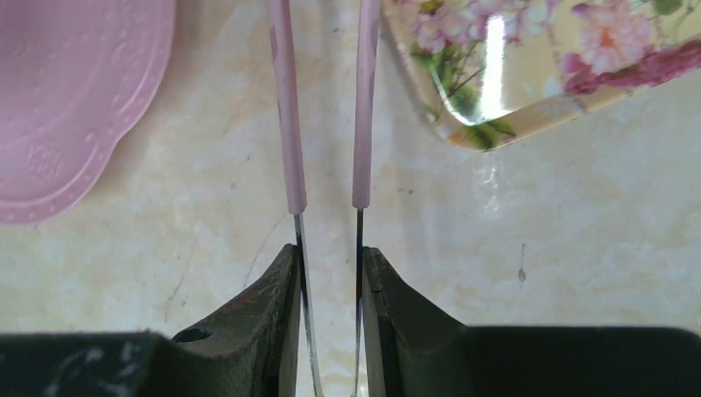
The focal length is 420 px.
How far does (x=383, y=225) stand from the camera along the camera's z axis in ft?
0.716

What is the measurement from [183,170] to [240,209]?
0.036 metres

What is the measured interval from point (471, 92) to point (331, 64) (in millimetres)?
67

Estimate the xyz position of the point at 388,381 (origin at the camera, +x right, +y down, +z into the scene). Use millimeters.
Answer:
(7, 32, 73)

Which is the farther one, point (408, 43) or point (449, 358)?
point (408, 43)

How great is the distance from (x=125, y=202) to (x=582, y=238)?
9.51 inches

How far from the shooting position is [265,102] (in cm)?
20.4

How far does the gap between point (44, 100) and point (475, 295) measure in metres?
0.245

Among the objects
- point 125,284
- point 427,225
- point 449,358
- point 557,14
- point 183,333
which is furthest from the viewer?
point 125,284

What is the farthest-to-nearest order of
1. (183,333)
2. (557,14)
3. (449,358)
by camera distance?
(557,14)
(183,333)
(449,358)

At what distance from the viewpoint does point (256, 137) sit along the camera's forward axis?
209mm

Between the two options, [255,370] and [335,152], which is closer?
[255,370]

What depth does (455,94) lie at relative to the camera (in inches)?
7.67

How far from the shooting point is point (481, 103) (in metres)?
0.195

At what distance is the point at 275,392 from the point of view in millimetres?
78

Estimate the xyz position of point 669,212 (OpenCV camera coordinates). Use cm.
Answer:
(16.0, 0.7, 20.7)

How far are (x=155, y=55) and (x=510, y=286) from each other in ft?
0.683

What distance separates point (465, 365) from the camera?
0.040 m

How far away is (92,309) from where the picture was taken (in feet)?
0.799

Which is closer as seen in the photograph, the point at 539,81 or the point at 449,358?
the point at 449,358

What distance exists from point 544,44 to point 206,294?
21.5 cm

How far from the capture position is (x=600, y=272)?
0.717 ft

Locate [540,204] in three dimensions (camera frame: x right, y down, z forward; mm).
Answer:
(96, 3, 210)
